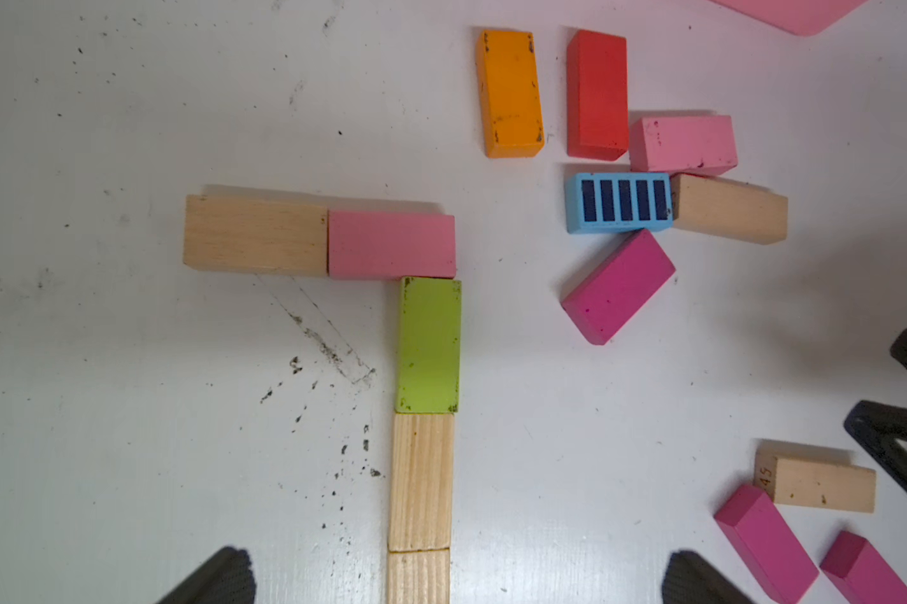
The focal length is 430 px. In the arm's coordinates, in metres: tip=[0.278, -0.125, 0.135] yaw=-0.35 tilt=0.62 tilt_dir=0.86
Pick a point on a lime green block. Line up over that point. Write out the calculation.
Lime green block: at (430, 297)
Spot straight below the gripper: (404, 471)
Gap right in the picture ≈ 0.012 m
Gap up in the picture ≈ 0.076 m
Picture right, in the arm's axes = (cos(yaw), sin(yaw)) = (cos(-0.35), sin(-0.35)) = (0.939, -0.343)
Picture up, in the arm's axes = (-sin(yaw), cos(yaw)) = (0.343, 0.939)
Move = gap right × picture right + gap up × picture up = 0.012 × (0.939, -0.343) + 0.076 × (0.343, 0.939) = (0.037, 0.067) m
Goal = tip + move = (0.278, -0.125) + (0.037, 0.067) = (0.315, -0.058) m
Distance to move = √(0.037² + 0.067²) = 0.077 m
Lined up to begin with (within 0.02 m)? 0.077 ≥ 0.02, so no
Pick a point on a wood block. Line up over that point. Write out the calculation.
Wood block: at (243, 233)
Spot straight below the gripper: (404, 471)
Gap right in the picture ≈ -0.071 m
Gap up in the picture ≈ 0.100 m
Picture right, in the arm's axes = (cos(yaw), sin(yaw)) = (cos(-0.35), sin(-0.35)) = (0.939, -0.343)
Picture up, in the arm's axes = (-sin(yaw), cos(yaw)) = (0.343, 0.939)
Move = gap right × picture right + gap up × picture up = -0.071 × (0.939, -0.343) + 0.100 × (0.343, 0.939) = (-0.032, 0.118) m
Goal = tip + move = (0.278, -0.125) + (-0.032, 0.118) = (0.246, -0.007) m
Distance to move = √((-0.032)² + 0.118²) = 0.122 m
Lined up to begin with (within 0.02 m)? 0.122 ≥ 0.02, so no
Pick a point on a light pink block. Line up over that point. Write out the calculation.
Light pink block: at (379, 244)
Spot straight below the gripper: (404, 471)
Gap right in the picture ≈ -0.012 m
Gap up in the picture ≈ 0.098 m
Picture right, in the arm's axes = (cos(yaw), sin(yaw)) = (cos(-0.35), sin(-0.35)) = (0.939, -0.343)
Picture up, in the arm's axes = (-sin(yaw), cos(yaw)) = (0.343, 0.939)
Move = gap right × picture right + gap up × picture up = -0.012 × (0.939, -0.343) + 0.098 × (0.343, 0.939) = (0.022, 0.096) m
Goal = tip + move = (0.278, -0.125) + (0.022, 0.096) = (0.300, -0.029) m
Distance to move = √(0.022² + 0.096²) = 0.098 m
Lined up to begin with (within 0.02 m)? 0.098 ≥ 0.02, so no
